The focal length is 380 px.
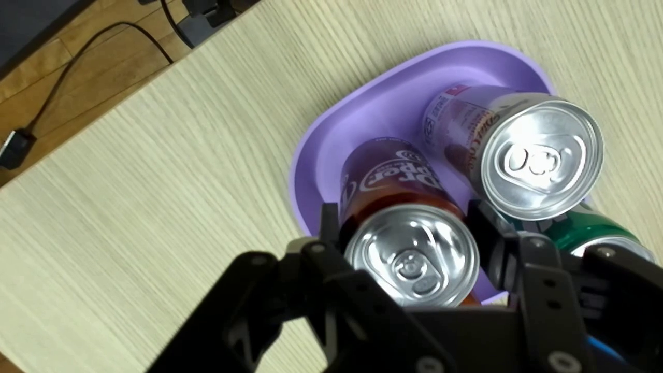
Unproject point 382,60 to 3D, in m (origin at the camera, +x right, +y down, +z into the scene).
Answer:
(0.032, -0.082, 0.254)

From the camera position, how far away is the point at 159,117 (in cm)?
26.6

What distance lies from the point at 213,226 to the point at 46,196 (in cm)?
12.5

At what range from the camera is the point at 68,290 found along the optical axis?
31.2 centimetres

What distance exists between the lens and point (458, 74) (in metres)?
0.254

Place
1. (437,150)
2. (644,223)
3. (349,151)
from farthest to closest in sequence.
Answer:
1. (644,223)
2. (349,151)
3. (437,150)

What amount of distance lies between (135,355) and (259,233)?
0.167 m

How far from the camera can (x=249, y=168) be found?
27.9 cm

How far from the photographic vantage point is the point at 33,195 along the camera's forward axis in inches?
11.18

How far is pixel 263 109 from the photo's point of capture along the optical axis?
0.868 ft

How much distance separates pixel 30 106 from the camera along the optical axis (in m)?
0.985

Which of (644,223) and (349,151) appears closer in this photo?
(349,151)

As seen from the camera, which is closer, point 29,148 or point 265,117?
point 265,117

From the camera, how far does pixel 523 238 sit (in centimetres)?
12.6

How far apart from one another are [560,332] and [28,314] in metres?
0.398

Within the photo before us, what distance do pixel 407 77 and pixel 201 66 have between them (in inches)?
5.45

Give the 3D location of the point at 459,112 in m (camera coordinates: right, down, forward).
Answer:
(0.066, -0.037, 0.202)
